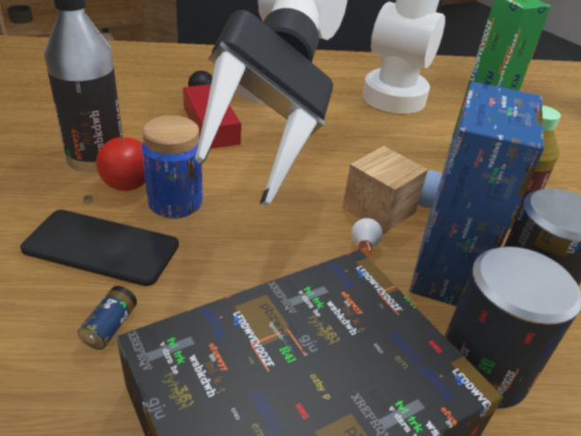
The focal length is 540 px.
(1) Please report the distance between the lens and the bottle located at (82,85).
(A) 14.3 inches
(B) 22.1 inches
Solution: (B) 22.1 inches
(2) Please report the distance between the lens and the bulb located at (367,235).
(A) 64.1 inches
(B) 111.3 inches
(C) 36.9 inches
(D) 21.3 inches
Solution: (D) 21.3 inches
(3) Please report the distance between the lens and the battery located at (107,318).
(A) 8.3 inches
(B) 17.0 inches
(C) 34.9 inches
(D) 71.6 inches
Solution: (B) 17.0 inches
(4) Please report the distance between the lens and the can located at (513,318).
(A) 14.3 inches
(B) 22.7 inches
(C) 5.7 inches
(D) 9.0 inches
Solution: (A) 14.3 inches
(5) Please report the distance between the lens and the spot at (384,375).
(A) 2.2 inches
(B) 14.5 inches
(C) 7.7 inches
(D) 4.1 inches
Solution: (B) 14.5 inches
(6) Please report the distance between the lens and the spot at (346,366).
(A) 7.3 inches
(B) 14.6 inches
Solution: (B) 14.6 inches
